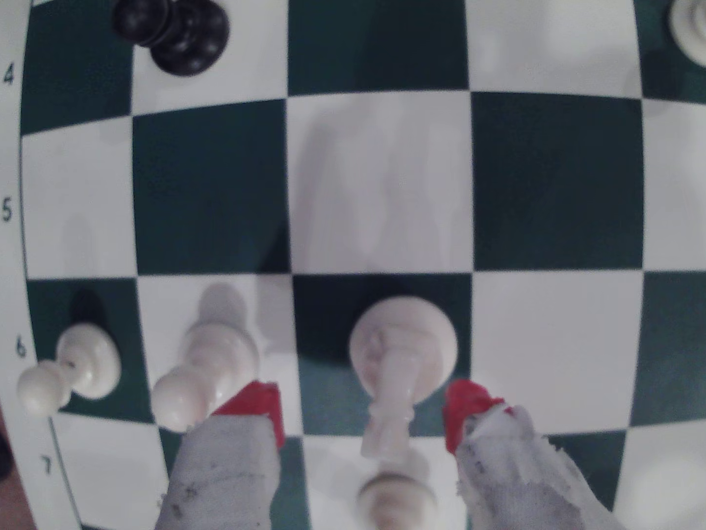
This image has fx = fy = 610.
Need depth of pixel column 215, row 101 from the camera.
Roughly 120 mm.

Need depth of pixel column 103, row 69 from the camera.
Roughly 121 mm.

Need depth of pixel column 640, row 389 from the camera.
Roughly 118 mm.

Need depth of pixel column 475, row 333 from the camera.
Roughly 120 mm.

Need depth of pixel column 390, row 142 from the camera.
Roughly 117 mm.

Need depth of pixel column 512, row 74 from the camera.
Roughly 111 mm.

